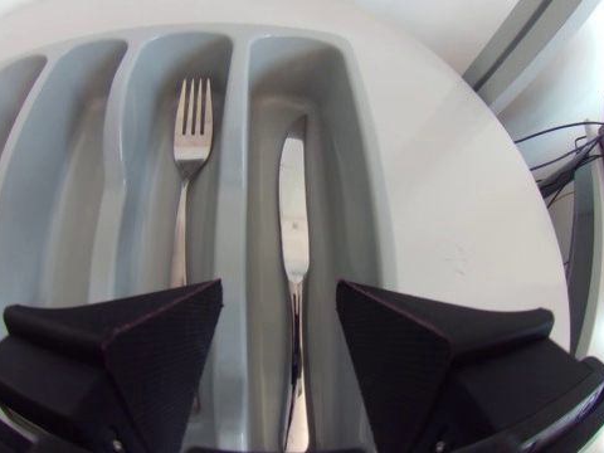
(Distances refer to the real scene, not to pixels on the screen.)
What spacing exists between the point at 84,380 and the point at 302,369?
123mm

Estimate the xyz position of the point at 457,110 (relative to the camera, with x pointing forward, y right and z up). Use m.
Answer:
(0.246, 0.162, 0.117)

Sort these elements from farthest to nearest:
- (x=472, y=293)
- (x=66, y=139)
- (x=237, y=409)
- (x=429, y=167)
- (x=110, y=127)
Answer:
(x=429, y=167), (x=472, y=293), (x=66, y=139), (x=110, y=127), (x=237, y=409)

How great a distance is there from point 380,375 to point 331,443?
8.8 centimetres

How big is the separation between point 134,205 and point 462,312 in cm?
16.0

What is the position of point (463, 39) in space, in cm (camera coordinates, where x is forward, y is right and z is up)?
(42.2, 34.0, 37.2)

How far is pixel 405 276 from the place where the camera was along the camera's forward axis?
0.570 feet

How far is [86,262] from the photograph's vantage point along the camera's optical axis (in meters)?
0.131

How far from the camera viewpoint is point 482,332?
0.051 m

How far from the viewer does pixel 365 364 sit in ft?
0.299

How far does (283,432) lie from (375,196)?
131 millimetres

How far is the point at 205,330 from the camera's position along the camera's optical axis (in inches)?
3.76

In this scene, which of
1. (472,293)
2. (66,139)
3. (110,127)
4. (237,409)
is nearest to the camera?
(237,409)

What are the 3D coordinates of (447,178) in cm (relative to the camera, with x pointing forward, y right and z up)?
(20.9, 11.9, 3.8)

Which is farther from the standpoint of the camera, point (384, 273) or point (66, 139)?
point (66, 139)

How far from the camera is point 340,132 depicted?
154mm

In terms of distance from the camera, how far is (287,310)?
0.491 ft

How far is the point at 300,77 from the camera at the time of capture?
6.61 inches

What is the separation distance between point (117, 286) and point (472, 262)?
231 mm

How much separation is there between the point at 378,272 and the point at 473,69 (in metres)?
0.339

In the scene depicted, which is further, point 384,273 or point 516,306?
point 516,306

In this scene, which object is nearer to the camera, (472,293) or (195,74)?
(195,74)

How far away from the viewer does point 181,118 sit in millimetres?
162
